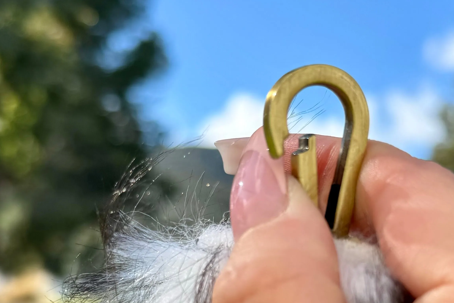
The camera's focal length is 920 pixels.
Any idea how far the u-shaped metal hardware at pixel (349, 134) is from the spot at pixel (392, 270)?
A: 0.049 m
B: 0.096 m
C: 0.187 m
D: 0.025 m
D: 0.025 m
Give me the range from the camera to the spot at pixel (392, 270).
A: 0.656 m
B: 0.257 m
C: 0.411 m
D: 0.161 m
D: 0.161 m
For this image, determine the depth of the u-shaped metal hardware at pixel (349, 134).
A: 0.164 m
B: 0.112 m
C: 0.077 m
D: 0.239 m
A: 0.164 m
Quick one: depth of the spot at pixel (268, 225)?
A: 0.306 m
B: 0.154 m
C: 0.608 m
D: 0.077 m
B: 0.154 m
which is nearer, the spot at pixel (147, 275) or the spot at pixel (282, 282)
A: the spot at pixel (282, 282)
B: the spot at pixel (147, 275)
A: the spot at pixel (282, 282)
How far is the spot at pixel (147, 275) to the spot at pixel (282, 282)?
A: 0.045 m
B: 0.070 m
A: 0.045 m
